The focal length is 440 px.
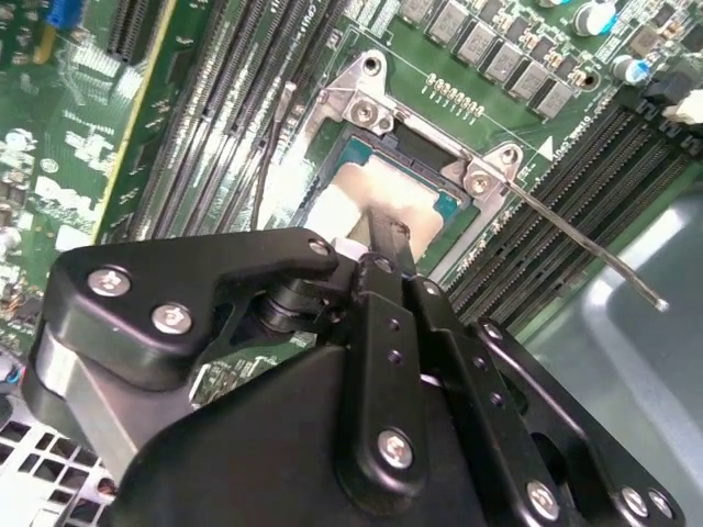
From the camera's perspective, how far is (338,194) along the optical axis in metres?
0.153

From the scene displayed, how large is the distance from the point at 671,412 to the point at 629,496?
6.8 cm

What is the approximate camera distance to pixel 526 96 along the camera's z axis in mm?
137

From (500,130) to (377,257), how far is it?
6.6 centimetres

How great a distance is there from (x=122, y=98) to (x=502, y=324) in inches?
6.73

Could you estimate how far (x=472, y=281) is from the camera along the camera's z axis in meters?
0.178

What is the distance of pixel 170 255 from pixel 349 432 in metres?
0.046

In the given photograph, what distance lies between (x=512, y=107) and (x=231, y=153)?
0.319 feet

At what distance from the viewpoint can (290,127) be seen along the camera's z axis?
0.148 metres

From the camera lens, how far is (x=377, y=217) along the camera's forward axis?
0.150m

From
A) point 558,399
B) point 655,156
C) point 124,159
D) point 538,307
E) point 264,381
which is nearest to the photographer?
point 264,381

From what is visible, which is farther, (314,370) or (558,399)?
(558,399)

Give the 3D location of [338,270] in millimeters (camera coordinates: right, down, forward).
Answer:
(-3, 3, 119)

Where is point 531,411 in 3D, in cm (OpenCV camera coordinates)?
(4.3, 3.6, 10.3)

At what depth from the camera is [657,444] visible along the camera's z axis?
130mm

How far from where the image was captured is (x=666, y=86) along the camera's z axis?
12.5cm

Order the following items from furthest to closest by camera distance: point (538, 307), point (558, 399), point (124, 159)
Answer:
1. point (538, 307)
2. point (124, 159)
3. point (558, 399)

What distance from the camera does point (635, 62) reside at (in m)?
0.130

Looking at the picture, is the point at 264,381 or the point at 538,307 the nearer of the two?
the point at 264,381

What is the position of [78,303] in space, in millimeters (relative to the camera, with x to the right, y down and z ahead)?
(-40, 6, 63)

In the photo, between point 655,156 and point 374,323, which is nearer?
point 374,323

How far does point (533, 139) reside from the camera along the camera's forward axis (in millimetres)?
150

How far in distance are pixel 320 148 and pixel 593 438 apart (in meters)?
0.115
